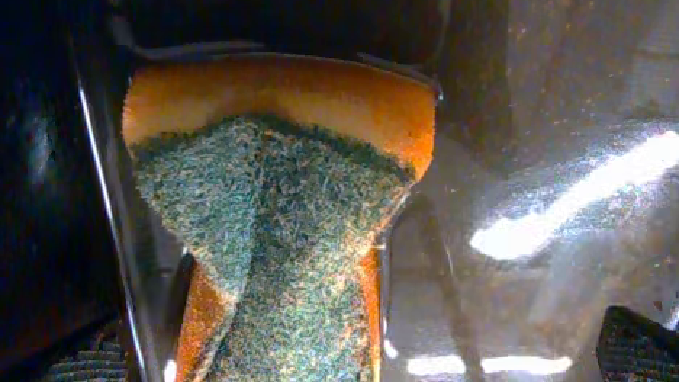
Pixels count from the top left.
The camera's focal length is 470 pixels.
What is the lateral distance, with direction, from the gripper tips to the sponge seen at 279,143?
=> left 1.3 cm
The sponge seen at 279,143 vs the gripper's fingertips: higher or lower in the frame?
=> higher
